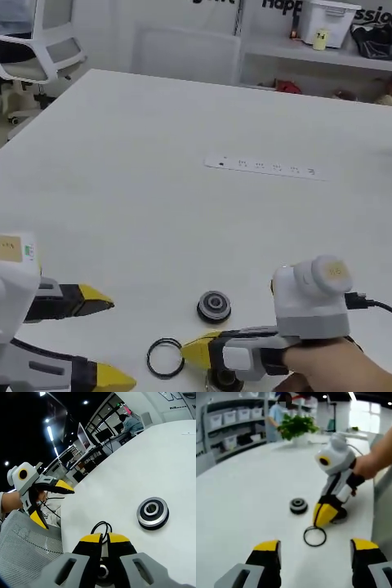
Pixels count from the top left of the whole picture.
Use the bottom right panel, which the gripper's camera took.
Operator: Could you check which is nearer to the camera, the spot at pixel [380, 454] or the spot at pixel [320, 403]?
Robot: spot at pixel [380, 454]
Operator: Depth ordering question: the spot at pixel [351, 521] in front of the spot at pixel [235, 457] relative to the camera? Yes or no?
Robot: yes
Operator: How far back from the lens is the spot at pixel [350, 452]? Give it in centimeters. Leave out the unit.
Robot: 19.4
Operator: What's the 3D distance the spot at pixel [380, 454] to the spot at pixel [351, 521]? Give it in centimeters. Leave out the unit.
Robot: 17.5
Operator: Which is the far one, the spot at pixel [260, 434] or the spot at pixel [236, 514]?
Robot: spot at pixel [260, 434]
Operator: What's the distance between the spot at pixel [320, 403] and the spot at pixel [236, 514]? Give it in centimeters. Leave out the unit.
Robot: 564.0
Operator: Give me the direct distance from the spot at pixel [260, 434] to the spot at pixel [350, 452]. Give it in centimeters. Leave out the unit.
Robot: 285.1
